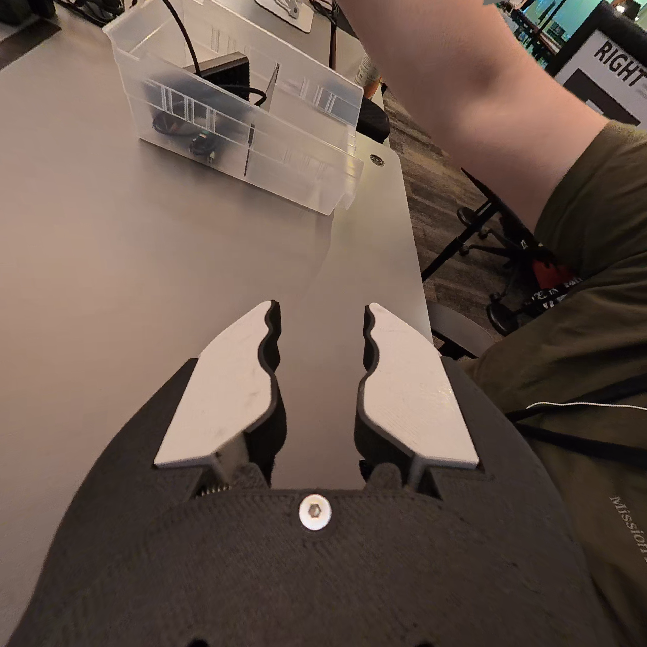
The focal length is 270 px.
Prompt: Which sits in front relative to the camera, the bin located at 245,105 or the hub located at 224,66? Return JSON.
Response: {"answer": "bin"}

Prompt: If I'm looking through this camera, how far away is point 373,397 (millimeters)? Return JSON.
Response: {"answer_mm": 78}

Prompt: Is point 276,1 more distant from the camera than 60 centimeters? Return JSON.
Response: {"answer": true}

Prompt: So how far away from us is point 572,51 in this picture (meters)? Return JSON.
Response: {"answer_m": 0.50}

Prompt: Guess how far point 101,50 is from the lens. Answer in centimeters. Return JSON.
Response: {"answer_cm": 39}

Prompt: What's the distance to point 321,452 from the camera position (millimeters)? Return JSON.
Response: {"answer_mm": 260}

